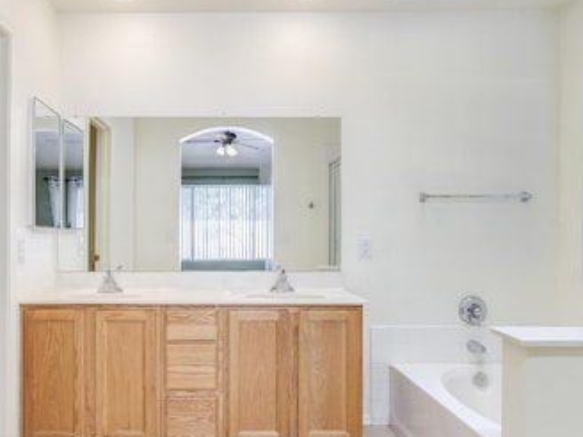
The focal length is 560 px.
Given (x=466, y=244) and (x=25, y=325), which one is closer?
(x=25, y=325)

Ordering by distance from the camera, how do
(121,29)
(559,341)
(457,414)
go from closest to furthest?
(559,341)
(457,414)
(121,29)

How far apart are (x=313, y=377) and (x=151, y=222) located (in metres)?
1.33

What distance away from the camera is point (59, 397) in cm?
268

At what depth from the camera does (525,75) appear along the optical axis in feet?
11.7

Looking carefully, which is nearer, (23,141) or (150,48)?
(23,141)

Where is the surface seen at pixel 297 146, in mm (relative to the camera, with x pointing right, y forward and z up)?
(24, 3465, 442)

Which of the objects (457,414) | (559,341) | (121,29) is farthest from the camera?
(121,29)

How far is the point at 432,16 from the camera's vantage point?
3.52m

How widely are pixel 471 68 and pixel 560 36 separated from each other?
55 centimetres

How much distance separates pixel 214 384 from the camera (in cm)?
278

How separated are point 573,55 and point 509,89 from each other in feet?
1.21

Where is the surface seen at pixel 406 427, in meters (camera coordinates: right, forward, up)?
(0.62, 3.16, -1.16)

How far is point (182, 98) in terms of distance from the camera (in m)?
3.37

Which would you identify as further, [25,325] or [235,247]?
[235,247]

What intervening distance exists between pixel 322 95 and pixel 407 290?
130 centimetres

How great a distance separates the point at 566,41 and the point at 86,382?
3.35 m

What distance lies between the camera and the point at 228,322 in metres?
2.81

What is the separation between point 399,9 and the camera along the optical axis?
3.48 meters

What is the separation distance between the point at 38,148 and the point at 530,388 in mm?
2506

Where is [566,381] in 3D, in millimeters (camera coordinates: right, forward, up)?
(785, 1711, -473)

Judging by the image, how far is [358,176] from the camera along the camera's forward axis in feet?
11.4

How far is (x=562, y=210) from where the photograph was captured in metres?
3.55
